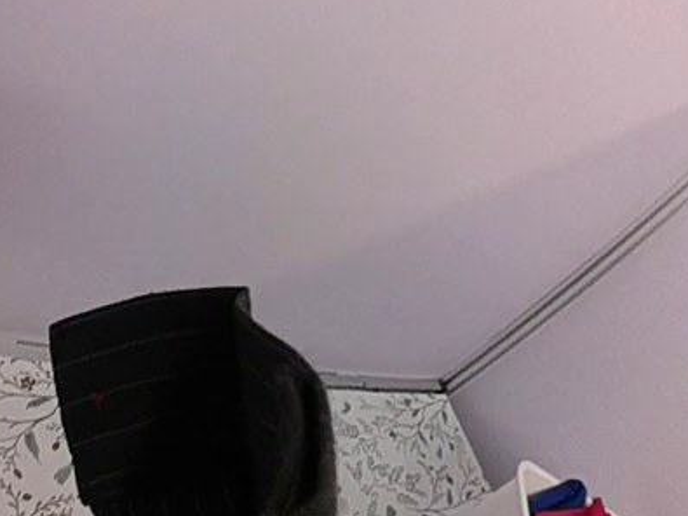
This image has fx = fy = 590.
Could you estimate how far the sleeve @ column 188, row 445 is from the camera (inches)? Digits only. 6.2
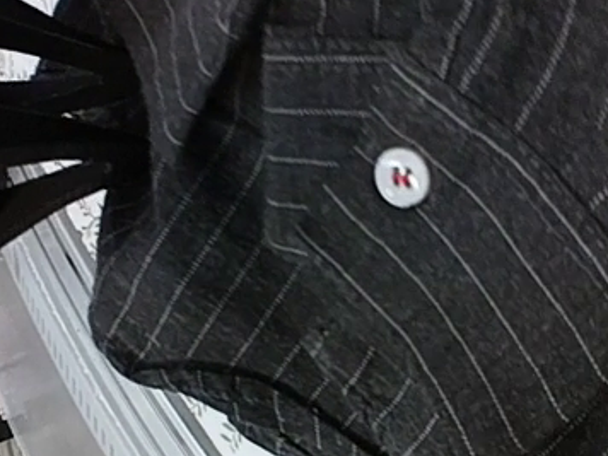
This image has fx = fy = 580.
Could you estimate how far the shirt @ column 492, row 132 is from the camera (inches)? Digits only. 3.6
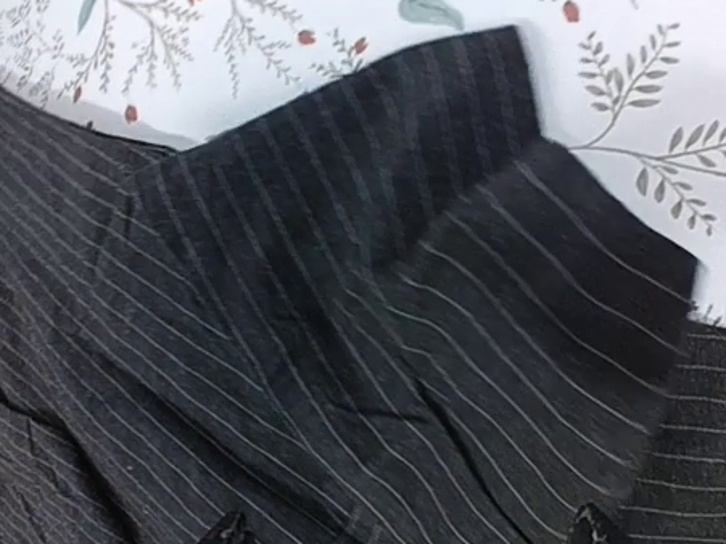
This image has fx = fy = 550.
Could you estimate how far the spot at column 478, row 140 is from the camera (inches)? Digits only. 7.6
